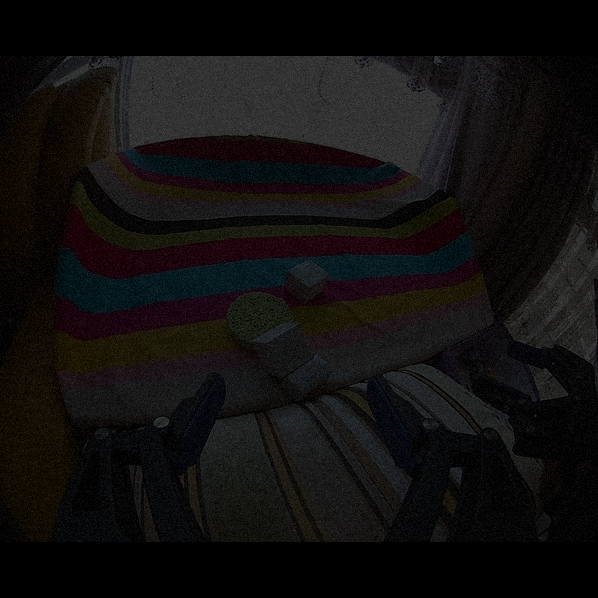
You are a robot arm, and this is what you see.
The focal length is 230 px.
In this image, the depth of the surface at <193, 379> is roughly 0.22 meters.
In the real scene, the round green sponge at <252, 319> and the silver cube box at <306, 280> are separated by 0.09 meters, point to point.
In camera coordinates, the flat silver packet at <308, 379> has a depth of 0.22 meters.
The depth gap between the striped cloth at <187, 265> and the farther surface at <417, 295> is 0.06 meters.
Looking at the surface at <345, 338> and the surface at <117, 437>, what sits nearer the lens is the surface at <117, 437>.
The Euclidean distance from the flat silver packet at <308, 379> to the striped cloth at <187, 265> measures 0.25 meters.
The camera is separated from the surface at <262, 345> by 0.21 meters.
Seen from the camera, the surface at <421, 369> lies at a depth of 0.25 meters.
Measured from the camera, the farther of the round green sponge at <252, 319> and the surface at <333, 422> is the round green sponge at <252, 319>.
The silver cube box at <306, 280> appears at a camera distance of 0.29 meters.
